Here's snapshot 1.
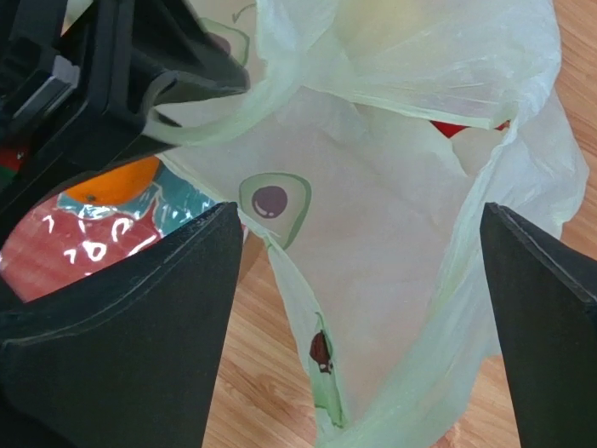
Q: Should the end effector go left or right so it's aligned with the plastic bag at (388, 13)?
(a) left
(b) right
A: (b) right
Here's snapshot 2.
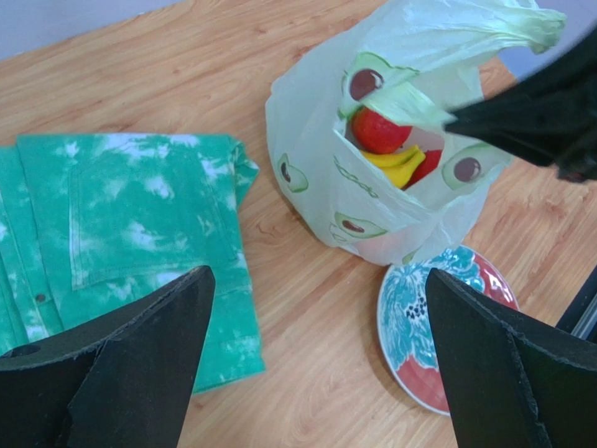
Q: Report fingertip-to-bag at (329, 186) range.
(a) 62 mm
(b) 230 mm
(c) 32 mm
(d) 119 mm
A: (b) 230 mm
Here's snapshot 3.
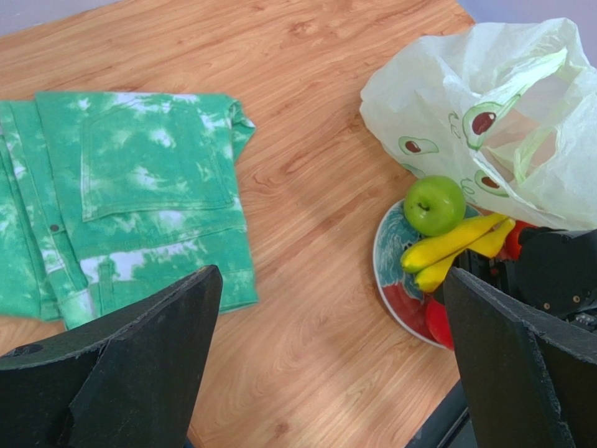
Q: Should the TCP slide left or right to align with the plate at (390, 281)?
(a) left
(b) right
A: (b) right
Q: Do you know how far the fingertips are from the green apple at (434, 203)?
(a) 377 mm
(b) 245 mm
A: (a) 377 mm
